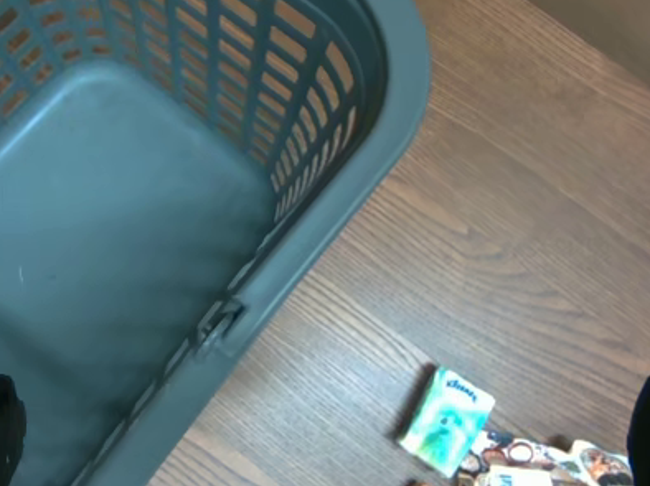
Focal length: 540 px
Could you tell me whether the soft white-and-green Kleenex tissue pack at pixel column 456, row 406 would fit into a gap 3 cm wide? no
